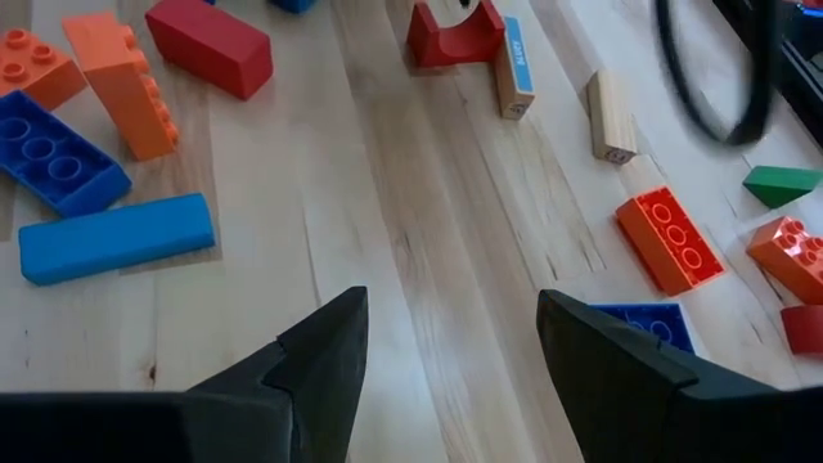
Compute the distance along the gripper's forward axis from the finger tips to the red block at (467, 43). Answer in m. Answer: 0.236 metres
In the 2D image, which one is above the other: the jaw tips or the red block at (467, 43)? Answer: the red block at (467, 43)
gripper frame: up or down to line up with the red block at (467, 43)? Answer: up
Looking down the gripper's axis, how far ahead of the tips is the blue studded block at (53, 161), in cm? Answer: 9.3 centimetres
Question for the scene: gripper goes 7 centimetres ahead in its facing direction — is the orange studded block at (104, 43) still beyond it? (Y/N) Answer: Y
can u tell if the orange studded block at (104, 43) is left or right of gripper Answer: left
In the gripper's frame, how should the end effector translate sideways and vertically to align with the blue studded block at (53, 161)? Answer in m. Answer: left: 0.180 metres, up: 0.020 metres
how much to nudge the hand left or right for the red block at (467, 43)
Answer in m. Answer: right: 0.024 metres
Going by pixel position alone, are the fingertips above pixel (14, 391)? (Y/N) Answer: Y
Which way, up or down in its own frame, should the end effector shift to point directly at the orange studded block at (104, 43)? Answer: up
